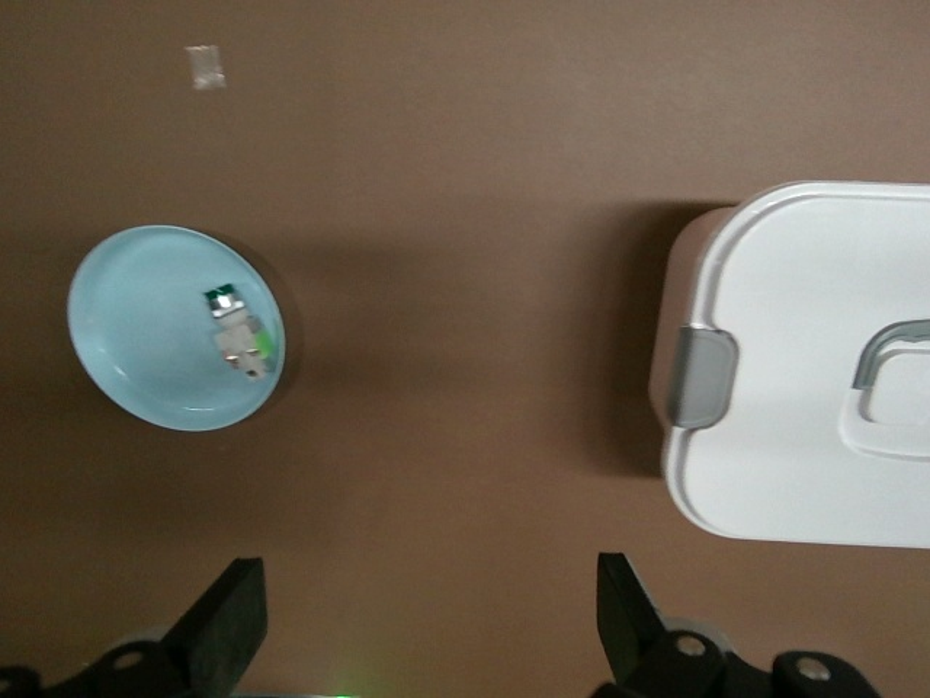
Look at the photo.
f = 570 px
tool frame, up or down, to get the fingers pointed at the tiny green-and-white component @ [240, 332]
Up
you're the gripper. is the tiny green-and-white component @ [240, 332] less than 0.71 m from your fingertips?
Yes
